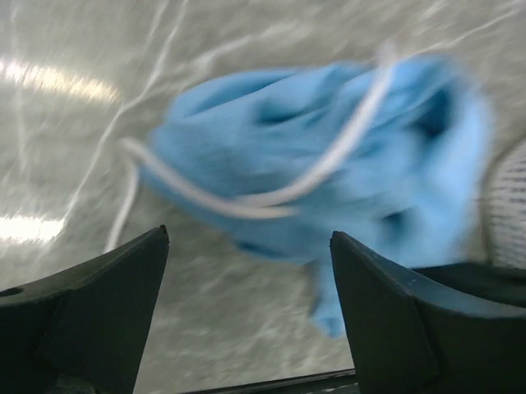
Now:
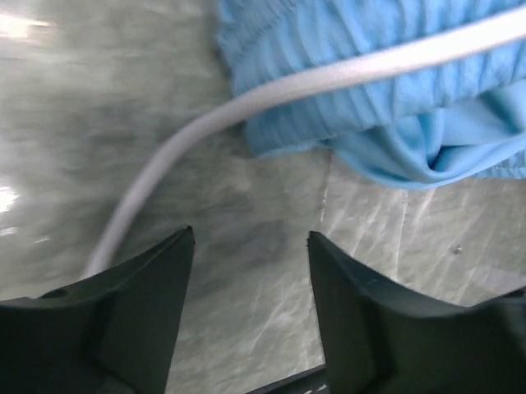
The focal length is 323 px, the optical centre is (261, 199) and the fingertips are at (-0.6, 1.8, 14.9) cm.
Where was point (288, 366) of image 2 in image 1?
[272, 371]
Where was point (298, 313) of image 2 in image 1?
[281, 331]
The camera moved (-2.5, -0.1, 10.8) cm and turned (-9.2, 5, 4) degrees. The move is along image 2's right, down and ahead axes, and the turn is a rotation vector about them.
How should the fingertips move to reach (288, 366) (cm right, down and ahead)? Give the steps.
Match in image 1: (272, 371)
Lens distortion: small
With the camera's turn undone = (272, 371) rotated by (9.2, -5, -4) degrees = (253, 309)
Disparity in y = 309 - 366 = -57 px
Pixels from centre = 309 - 199 = 110 px
Depth = (focal length * move down - pixels from centre * move ahead) / disparity = (323 * (-0.1) - 110 * 10.8) / (-57) = (-32.3 - 1188) / (-57) = -1220.3 / (-57) = 21.4 cm
Right of the camera = (x - centre x) * depth / focal length = (288 - 261) * 21.4 / 323 = 1.8 cm
Down from the camera = (y - centre y) * depth / focal length = (366 - 199) * 21.4 / 323 = 11.1 cm
Offset = (right, down, depth) - fingertips = (1.8, 11.1, 21.4) - (-0.6, 1.8, 14.9) = (2.4, 9.3, 6.5) cm
Between the fingers? no
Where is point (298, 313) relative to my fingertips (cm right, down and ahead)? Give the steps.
Match in image 1: (281, 331)
Lens distortion: small
With the camera's turn undone = (281, 331) rotated by (9.2, -5, -4) degrees = (259, 273)
Disparity in y = 273 - 313 = -40 px
Pixels from centre = 273 - 199 = 74 px
Depth = (focal length * move down - pixels from centre * move ahead) / disparity = (323 * (-0.1) - 74 * 10.8) / (-40) = (-32.3 - 799.2) / (-40) = -831.5 / (-40) = 20.8 cm
Right of the camera ≈ 2.4 cm
Down from the camera ≈ 7.5 cm
Offset = (right, down, depth) - fingertips = (2.4, 7.5, 20.8) - (-0.6, 1.8, 14.9) = (3.0, 5.7, 5.9) cm
Between the fingers? no
